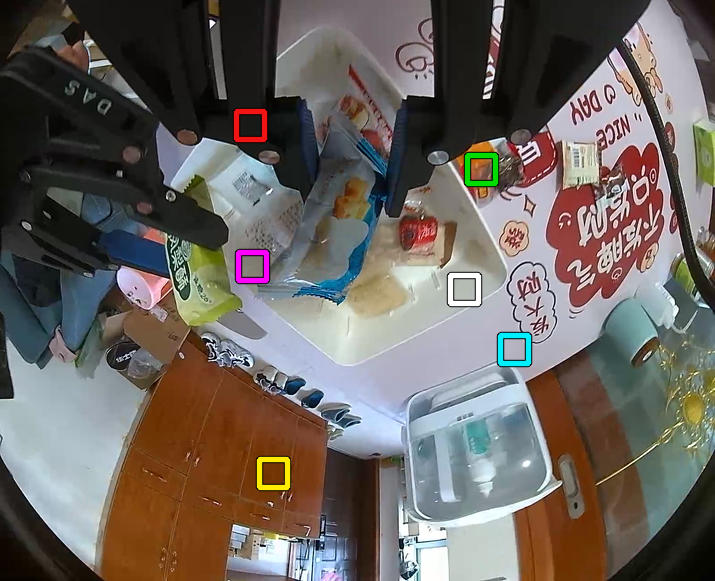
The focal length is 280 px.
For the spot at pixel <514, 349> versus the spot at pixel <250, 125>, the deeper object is the spot at pixel <514, 349>.
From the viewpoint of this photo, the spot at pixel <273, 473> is 1381 millimetres away.
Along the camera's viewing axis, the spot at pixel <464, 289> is 311 millimetres out.
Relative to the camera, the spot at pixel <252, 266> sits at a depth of 290 millimetres.
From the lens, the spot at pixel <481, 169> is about 255 millimetres away.
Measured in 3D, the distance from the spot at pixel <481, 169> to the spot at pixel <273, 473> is 1902 millimetres.
